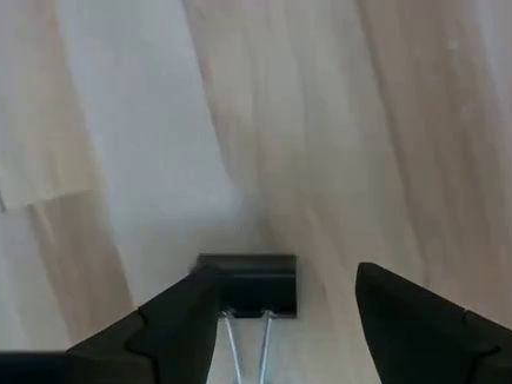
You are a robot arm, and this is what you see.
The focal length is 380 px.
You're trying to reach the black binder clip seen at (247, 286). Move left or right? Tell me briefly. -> Looks like left.
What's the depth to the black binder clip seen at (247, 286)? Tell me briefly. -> Looks like 11.8 cm.
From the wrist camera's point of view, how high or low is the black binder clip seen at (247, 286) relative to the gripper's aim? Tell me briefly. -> Roughly 0.5 cm down.
